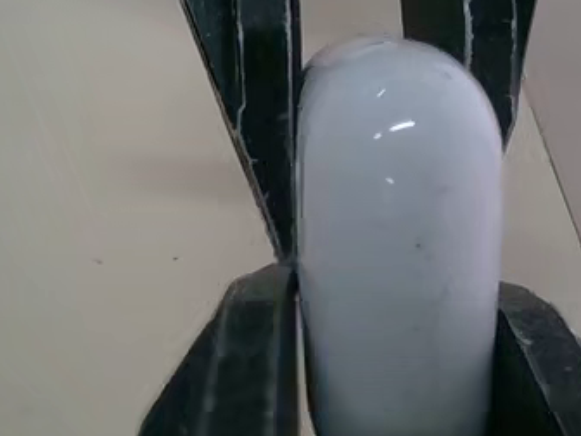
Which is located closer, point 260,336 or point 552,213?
point 260,336

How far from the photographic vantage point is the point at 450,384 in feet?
0.23

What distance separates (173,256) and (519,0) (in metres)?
0.12

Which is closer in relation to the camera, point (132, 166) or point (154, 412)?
point (154, 412)

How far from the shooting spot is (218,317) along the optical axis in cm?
7.7

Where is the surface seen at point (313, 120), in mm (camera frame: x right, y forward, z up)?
(3, 75, 11)

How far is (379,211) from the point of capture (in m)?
0.07

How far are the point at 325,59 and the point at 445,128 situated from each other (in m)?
0.02

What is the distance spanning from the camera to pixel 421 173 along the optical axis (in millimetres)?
69

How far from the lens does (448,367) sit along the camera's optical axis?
2.78 inches

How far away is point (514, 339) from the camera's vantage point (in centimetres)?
7.1

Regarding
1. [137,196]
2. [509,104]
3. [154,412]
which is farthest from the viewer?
[137,196]

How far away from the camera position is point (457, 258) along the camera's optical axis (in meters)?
0.07

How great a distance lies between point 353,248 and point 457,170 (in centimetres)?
1.3

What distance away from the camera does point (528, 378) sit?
0.07 meters

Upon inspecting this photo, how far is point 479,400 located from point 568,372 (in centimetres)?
1.0

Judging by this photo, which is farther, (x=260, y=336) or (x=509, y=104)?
(x=509, y=104)

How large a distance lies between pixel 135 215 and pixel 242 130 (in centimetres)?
9.9

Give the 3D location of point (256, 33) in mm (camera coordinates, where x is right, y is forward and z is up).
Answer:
(-4, 93, 25)

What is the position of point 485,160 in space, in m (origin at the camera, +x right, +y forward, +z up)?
(0.021, 0.072, 0.006)

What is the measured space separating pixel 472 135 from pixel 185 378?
0.04 metres

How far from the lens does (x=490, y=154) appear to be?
73 mm

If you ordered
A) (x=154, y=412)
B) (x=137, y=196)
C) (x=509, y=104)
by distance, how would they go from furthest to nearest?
1. (x=137, y=196)
2. (x=509, y=104)
3. (x=154, y=412)
